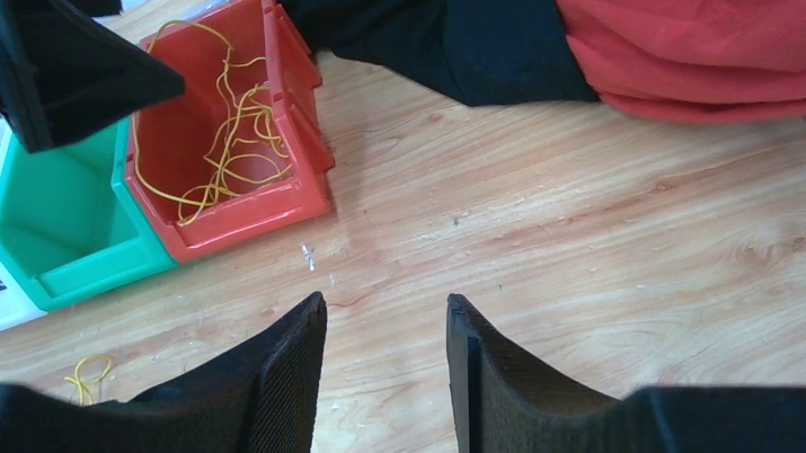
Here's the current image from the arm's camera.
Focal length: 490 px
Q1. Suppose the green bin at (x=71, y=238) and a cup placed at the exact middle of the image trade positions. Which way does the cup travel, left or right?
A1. left

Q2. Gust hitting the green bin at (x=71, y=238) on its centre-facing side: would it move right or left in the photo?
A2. left

